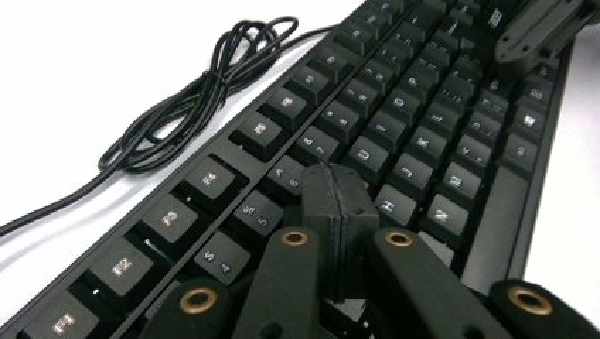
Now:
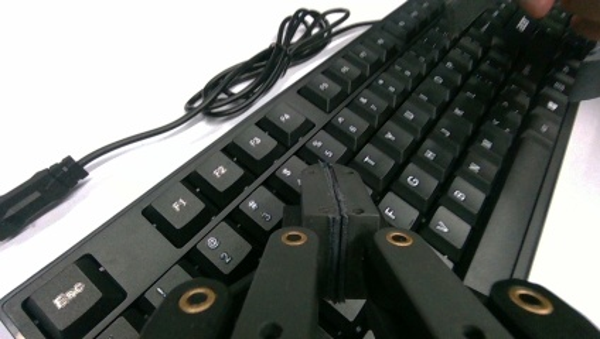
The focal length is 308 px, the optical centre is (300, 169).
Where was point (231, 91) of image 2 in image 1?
[156, 137]
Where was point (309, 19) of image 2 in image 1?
[252, 31]
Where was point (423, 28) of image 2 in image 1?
[383, 35]
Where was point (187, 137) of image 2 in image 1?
[103, 202]
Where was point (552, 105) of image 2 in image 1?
[530, 119]
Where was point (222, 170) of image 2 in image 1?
[126, 264]
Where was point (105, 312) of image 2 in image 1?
on the gripper
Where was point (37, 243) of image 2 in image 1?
out of view
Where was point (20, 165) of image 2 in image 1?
out of view
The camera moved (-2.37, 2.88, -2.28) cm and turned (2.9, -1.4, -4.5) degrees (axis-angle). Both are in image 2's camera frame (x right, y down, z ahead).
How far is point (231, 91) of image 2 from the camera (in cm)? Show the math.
Match in image 1: (156, 137)
Lens distortion: small
Corrected for the turn = (156, 137) rotated by (-2.9, 1.4, 4.5) degrees = (168, 142)
Parallax in x = 168 - 231 = -63 px
Pixels from centre = 168 - 300 = -132 px
Depth = (focal length * move right - pixels from centre * move ahead) / parallax = (308 * (-2.37) - (-132) * (-2.28)) / (-63) = (-729.96 - 300.96) / (-63) = -1030.92 / (-63) = 16.4 cm
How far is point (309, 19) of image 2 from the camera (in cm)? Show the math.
Match in image 1: (252, 31)
Lens distortion: small
Corrected for the turn = (252, 31) rotated by (-2.9, 1.4, 4.5) degrees = (271, 47)
Parallax in x = 271 - 309 = -38 px
Pixels from centre = 271 - 300 = -29 px
Depth = (focal length * move right - pixels from centre * move ahead) / parallax = (308 * (-2.37) - (-29) * (-2.28)) / (-38) = (-729.96 - 66.12) / (-38) = -796.08 / (-38) = 20.9 cm
